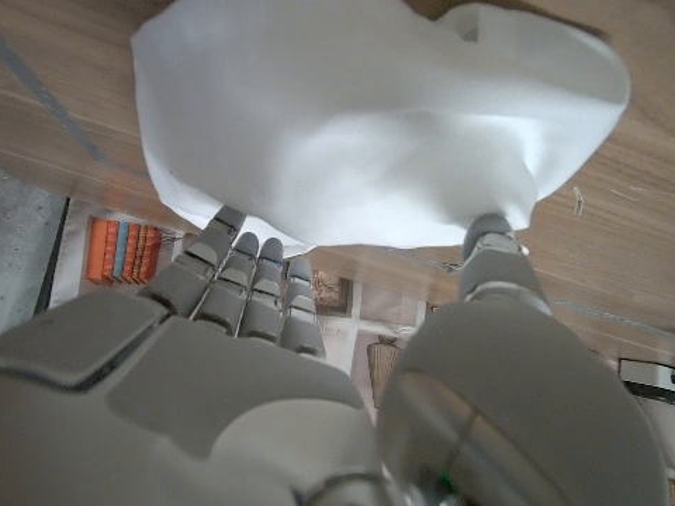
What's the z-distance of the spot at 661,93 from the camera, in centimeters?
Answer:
13.7 centimeters
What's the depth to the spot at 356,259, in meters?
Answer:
0.478 meters
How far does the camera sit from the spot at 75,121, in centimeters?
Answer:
24.3 centimeters
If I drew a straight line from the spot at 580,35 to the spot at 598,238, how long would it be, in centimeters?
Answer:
19.5 centimeters
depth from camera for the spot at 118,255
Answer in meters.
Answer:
0.551 meters
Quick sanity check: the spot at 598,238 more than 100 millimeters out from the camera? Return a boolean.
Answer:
True
